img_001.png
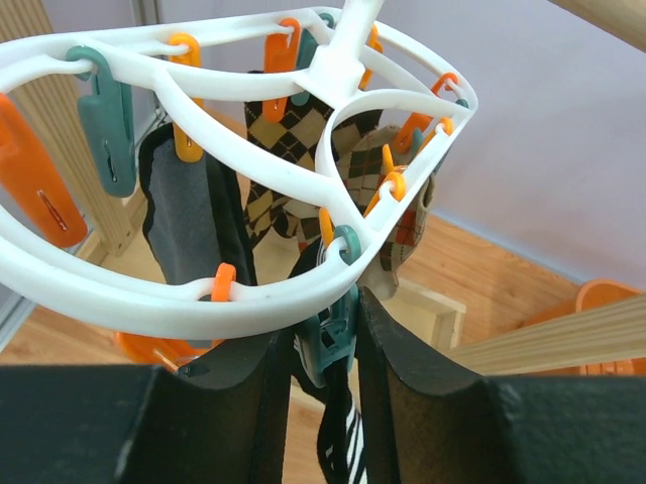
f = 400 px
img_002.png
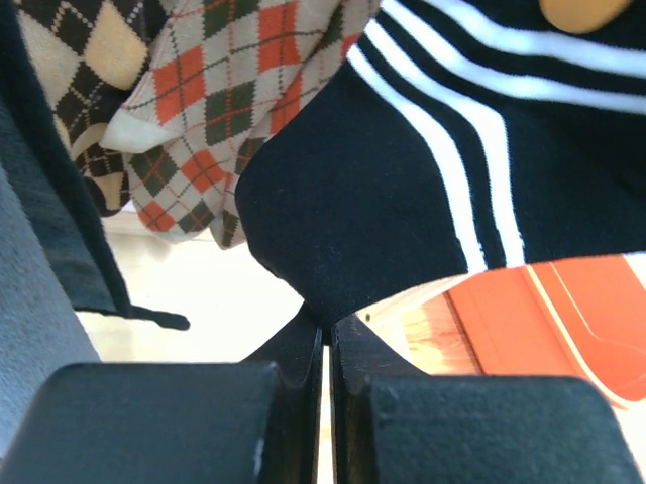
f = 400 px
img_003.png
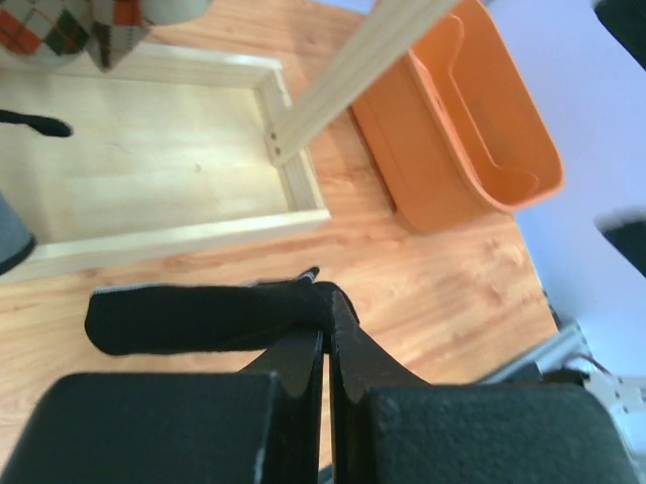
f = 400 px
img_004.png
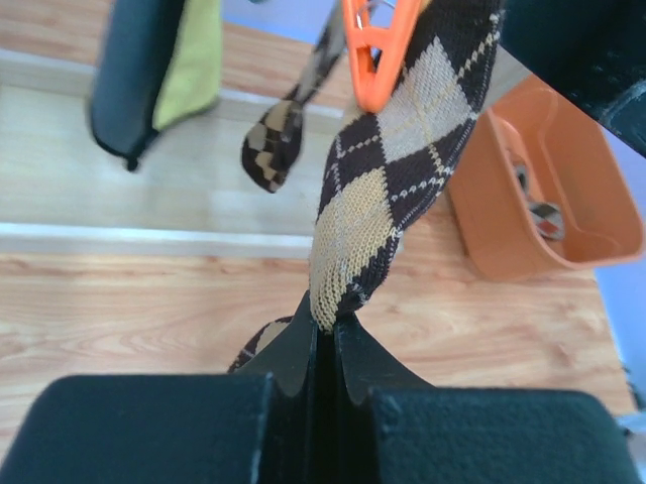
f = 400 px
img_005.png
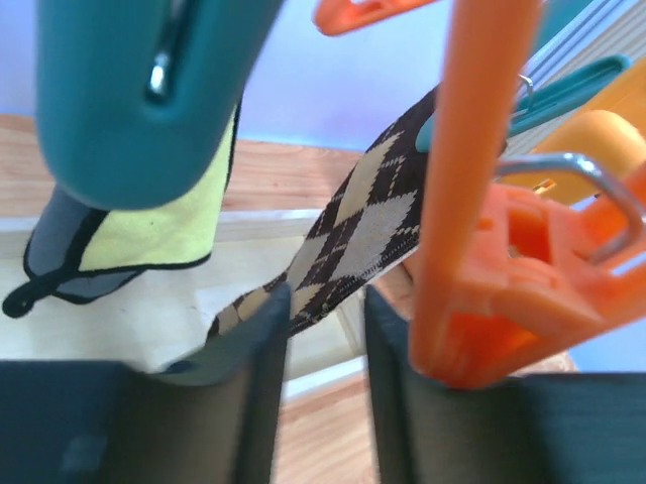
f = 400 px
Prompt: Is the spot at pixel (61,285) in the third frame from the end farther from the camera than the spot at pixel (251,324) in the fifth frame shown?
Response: yes

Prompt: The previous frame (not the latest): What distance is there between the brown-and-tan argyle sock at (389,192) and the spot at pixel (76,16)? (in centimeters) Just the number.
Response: 68

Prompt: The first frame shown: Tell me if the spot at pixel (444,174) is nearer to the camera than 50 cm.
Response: no

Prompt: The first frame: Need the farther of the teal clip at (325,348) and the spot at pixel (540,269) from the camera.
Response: spot at pixel (540,269)

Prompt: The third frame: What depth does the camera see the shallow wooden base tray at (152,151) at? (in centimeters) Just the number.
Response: 46

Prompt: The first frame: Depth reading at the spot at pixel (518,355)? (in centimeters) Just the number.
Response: 43

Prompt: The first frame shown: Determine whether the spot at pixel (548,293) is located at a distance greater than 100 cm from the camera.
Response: no

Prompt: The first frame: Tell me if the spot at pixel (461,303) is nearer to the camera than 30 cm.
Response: no

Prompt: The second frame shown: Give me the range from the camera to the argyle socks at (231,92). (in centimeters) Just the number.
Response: 25

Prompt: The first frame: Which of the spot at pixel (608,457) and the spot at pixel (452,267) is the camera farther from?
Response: spot at pixel (452,267)

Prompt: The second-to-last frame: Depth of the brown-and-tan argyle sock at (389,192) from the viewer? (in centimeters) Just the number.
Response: 11

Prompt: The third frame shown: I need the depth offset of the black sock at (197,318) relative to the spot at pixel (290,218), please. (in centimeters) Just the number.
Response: -34

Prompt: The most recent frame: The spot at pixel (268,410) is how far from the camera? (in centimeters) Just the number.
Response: 10

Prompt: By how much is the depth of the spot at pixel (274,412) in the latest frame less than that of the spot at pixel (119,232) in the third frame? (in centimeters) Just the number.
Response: 30

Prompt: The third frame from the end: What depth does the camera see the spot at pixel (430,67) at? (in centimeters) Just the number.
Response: 77

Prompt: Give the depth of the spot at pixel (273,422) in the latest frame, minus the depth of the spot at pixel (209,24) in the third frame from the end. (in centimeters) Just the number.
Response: -45

